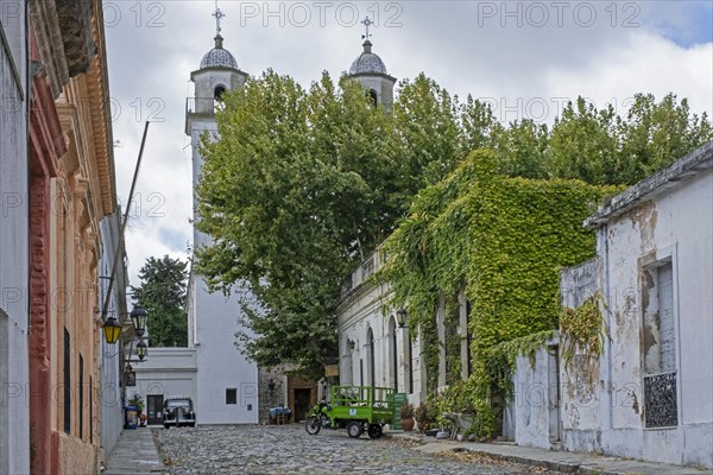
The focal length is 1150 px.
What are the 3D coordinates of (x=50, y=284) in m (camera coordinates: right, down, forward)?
(-2.61, 0.40, 9.77)

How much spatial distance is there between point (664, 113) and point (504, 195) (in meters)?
14.2

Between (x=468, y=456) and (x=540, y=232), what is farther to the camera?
(x=540, y=232)

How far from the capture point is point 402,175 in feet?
123

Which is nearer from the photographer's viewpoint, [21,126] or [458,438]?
[21,126]

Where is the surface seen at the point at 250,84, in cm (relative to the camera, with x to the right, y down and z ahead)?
(-367, -526, 3950)

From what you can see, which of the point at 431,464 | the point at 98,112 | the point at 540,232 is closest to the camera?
the point at 98,112

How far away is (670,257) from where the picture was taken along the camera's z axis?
1638 centimetres

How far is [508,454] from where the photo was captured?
64.3ft

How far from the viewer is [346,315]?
139 ft

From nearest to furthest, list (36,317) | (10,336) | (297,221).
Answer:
(10,336), (36,317), (297,221)

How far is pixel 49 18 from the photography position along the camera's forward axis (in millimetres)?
8742

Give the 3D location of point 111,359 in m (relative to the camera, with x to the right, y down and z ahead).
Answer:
(-5.93, 2.94, 27.67)

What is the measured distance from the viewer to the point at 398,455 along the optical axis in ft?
70.7

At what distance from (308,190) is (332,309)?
7.51m

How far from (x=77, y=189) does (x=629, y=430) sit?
9.21 metres

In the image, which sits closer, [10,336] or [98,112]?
[10,336]

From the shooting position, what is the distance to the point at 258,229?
37.7m

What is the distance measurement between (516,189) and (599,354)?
712cm

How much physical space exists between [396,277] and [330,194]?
5368mm

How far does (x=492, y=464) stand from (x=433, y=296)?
36.1 ft

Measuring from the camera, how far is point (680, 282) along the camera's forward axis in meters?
16.0

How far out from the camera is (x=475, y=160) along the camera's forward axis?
25234 mm
